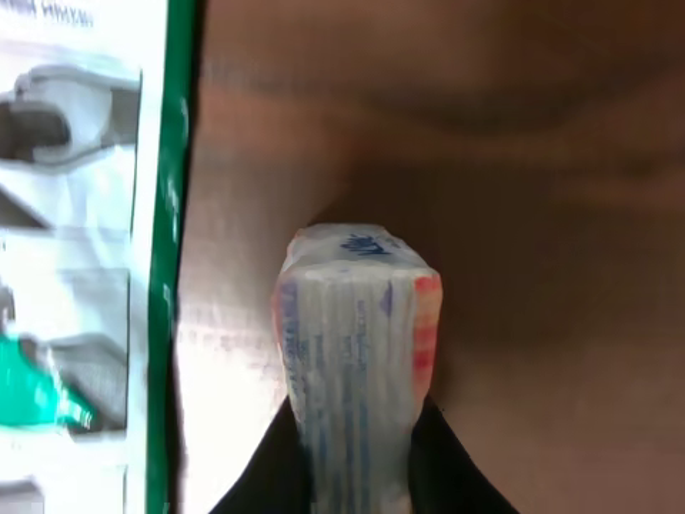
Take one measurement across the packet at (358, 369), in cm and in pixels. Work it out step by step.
Physical span ≈ 2.4 cm
Opposite edges: (284, 369), (431, 369)
Apparent span = 431 - 284 = 147 px
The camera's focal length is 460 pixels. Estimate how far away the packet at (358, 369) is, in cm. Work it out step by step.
Distance from the camera = focal length × physical span / apparent span = 460 × 2.4 / 147 = 7.5 cm
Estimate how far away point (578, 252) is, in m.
0.118
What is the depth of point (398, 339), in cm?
7.3
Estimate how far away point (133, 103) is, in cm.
10.0
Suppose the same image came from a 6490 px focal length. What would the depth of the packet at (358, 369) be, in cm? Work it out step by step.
Distance from the camera = focal length × physical span / apparent span = 6490 × 2.4 / 147 = 106.0 cm
